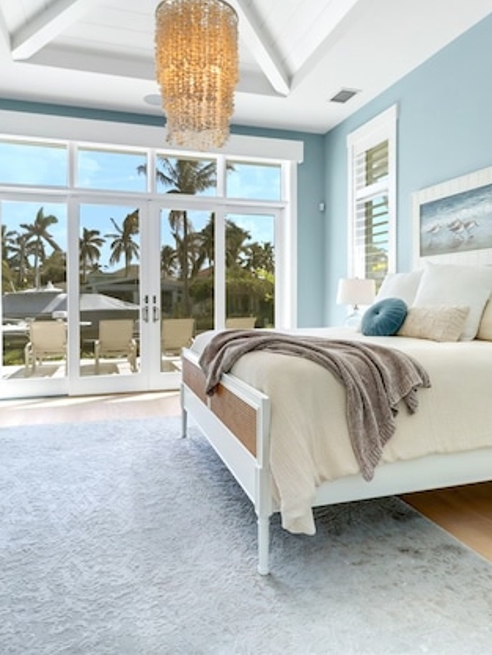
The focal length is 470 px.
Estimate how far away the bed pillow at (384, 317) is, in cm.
301.6
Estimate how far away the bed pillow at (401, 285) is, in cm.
340.2
